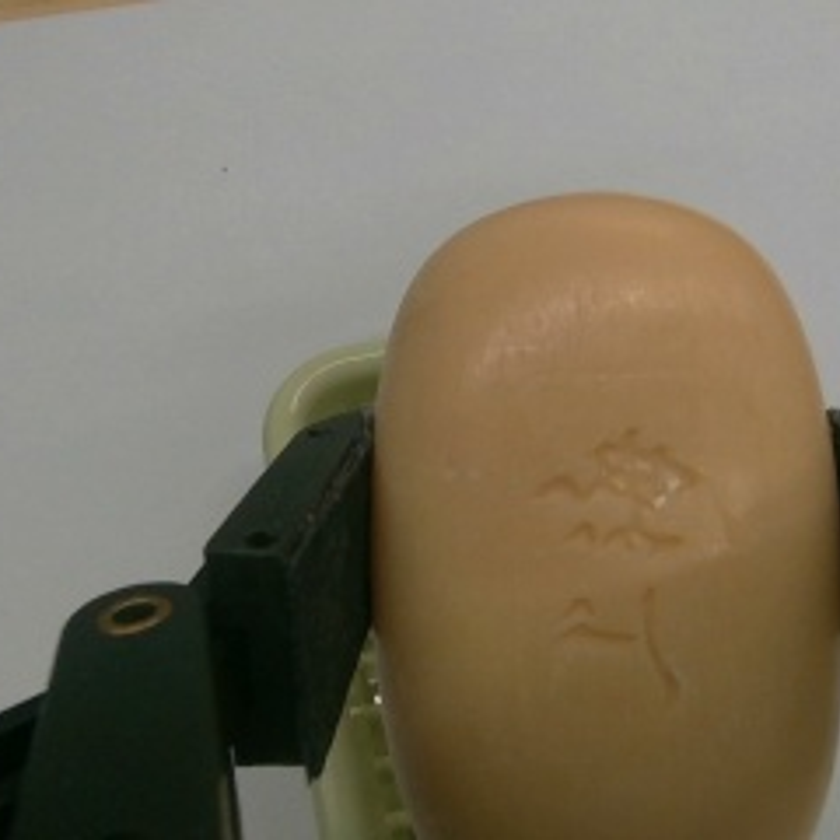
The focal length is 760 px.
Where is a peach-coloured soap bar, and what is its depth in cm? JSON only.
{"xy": [607, 558], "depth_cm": 7.7}
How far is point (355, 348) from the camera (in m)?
0.167
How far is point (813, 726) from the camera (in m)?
0.081
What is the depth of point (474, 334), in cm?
8.2
